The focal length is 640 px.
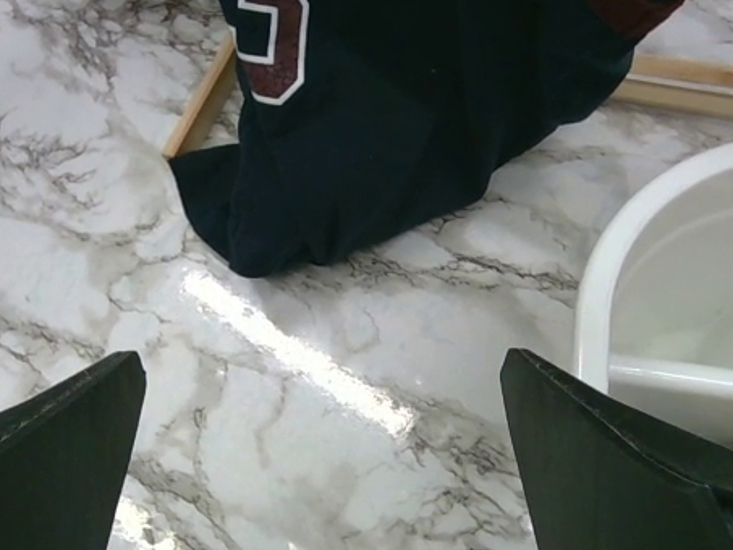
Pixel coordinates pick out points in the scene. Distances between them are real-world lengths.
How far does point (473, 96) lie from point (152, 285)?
0.822 ft

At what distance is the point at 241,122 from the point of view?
0.40m

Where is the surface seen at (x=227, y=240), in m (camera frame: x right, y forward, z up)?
(-0.092, 0.415, 0.023)

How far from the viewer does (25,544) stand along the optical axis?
0.303 ft

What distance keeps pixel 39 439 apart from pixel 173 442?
0.31 metres

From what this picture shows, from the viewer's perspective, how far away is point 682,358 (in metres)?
0.35

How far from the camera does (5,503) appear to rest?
0.285 feet

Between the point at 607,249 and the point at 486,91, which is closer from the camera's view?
the point at 607,249

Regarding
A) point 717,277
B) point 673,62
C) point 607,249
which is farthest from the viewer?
point 673,62

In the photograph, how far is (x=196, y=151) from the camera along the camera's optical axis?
46.5 centimetres

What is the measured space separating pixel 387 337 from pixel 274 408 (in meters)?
0.08

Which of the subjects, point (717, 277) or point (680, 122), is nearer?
point (717, 277)

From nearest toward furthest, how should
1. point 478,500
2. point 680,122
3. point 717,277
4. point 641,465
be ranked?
point 641,465 → point 717,277 → point 478,500 → point 680,122

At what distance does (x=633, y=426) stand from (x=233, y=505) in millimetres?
319

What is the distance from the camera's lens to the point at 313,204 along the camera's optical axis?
36.6cm

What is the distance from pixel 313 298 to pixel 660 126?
0.26m

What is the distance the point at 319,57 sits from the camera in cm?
35.8

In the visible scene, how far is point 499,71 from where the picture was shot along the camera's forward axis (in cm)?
32.3

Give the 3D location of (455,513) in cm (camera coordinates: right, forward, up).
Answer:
(4.9, 35.1, -13.2)

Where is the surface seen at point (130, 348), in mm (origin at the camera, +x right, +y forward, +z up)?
(-159, 422, -50)

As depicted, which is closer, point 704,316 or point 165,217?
point 704,316

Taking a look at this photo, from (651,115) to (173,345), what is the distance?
0.36 m

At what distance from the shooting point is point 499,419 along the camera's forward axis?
0.37m
